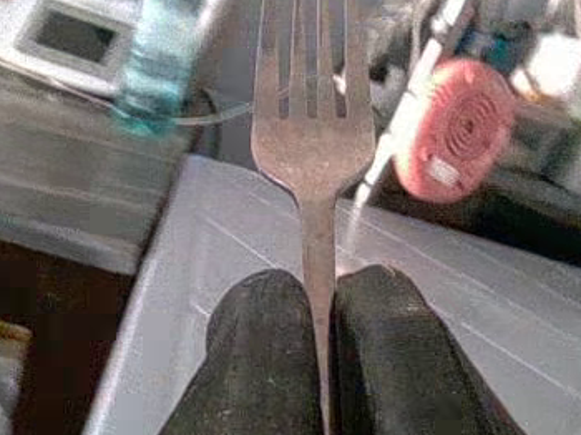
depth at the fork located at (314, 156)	12.4 cm
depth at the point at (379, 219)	74.9 cm
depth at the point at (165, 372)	31.9 cm
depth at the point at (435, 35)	74.6 cm
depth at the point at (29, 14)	81.5 cm
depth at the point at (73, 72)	79.6 cm
